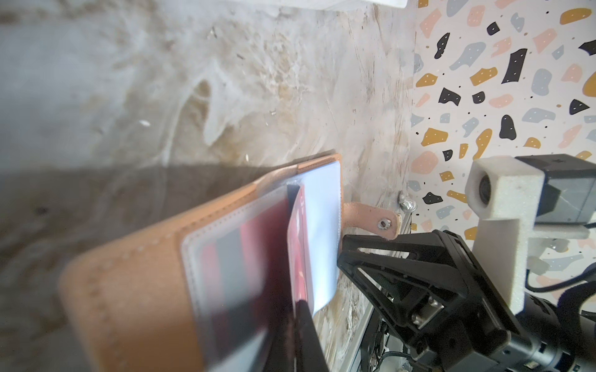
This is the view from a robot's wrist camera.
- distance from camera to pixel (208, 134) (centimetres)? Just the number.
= 7.6
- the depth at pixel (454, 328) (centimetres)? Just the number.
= 14.0
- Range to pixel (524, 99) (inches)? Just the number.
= 15.8
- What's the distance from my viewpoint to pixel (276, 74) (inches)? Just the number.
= 4.0
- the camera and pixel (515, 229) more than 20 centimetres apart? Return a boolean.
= false
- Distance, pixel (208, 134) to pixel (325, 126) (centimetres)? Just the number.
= 9.1
